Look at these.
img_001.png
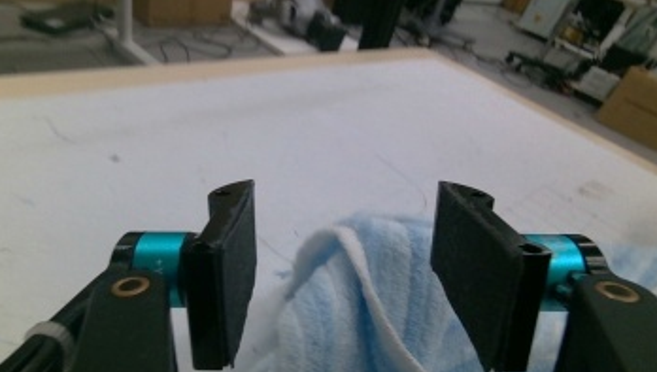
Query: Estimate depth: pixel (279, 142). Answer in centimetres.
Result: 33.0cm
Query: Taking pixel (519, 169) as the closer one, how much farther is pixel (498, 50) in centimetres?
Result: 314.9cm
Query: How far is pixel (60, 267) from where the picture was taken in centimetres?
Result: 18.6cm
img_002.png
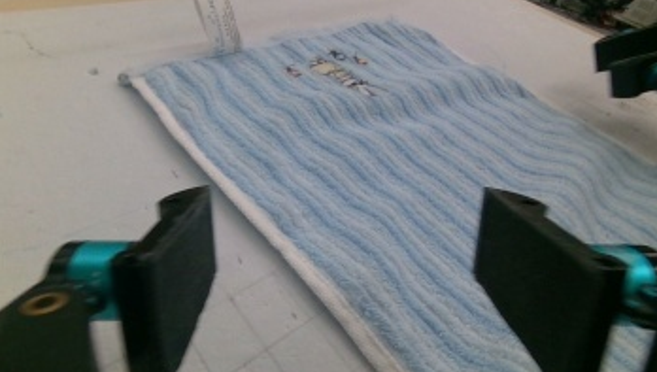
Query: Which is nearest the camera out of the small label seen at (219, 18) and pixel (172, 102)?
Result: pixel (172, 102)
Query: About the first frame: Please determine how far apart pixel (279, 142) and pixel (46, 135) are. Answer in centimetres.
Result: 16.3cm
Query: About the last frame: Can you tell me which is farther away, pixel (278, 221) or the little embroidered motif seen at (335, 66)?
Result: the little embroidered motif seen at (335, 66)
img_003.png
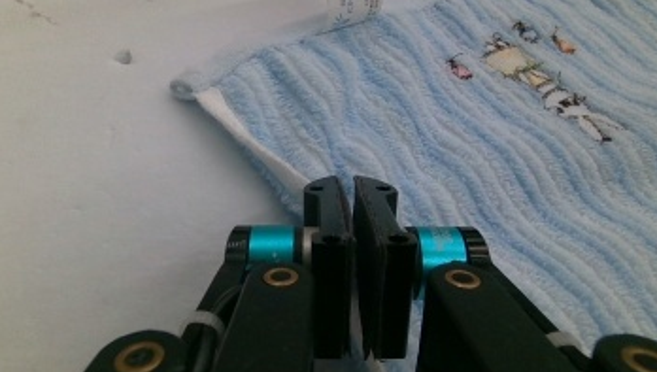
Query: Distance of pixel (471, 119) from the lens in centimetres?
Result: 15.4cm
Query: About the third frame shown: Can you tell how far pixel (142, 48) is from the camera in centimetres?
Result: 13.8cm
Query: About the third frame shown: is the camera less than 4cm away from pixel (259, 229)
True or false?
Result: false
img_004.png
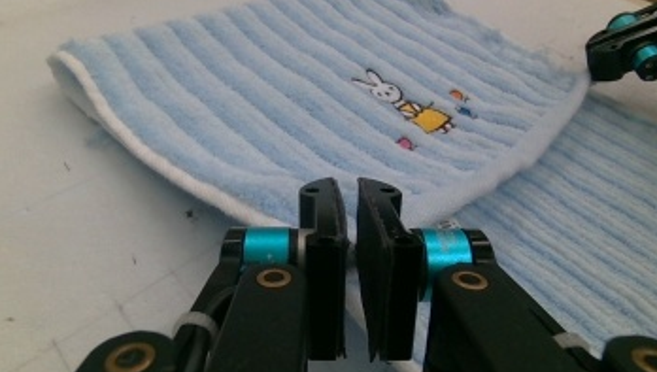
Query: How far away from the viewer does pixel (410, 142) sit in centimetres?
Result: 20.4cm
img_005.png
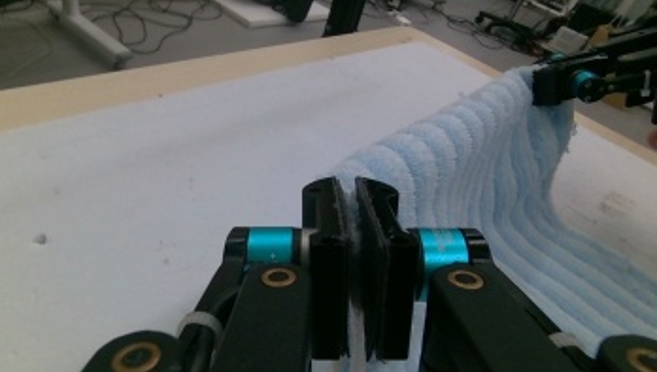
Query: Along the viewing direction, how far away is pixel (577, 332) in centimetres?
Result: 23.4cm
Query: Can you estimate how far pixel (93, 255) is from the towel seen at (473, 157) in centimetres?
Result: 19.2cm
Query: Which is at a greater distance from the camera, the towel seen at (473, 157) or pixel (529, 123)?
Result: pixel (529, 123)
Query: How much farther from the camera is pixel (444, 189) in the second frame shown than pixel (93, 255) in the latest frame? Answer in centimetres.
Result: 3.5cm
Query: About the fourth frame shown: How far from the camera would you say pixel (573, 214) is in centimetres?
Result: 19.8cm
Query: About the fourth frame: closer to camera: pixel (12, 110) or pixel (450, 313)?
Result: pixel (450, 313)
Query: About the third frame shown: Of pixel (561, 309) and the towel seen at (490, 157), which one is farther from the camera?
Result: the towel seen at (490, 157)
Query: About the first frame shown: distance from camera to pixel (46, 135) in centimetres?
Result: 25.9cm
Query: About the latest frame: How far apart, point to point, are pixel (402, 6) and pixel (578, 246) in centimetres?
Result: 322.9cm
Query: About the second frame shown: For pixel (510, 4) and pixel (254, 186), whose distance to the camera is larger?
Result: pixel (510, 4)
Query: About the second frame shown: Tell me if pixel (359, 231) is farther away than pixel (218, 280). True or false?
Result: true
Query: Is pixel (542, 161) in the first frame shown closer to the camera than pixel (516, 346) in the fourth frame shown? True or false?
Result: false
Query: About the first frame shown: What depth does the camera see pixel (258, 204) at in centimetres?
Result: 26.0cm
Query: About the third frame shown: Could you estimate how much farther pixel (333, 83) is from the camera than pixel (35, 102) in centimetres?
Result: 3.1cm
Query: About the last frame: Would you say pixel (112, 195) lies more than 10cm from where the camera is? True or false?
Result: true
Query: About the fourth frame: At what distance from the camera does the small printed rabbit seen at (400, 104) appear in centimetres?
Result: 22.5cm
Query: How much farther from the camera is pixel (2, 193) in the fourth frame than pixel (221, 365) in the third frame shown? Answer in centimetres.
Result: 9.9cm
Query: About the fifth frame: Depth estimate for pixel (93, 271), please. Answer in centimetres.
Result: 18.3cm
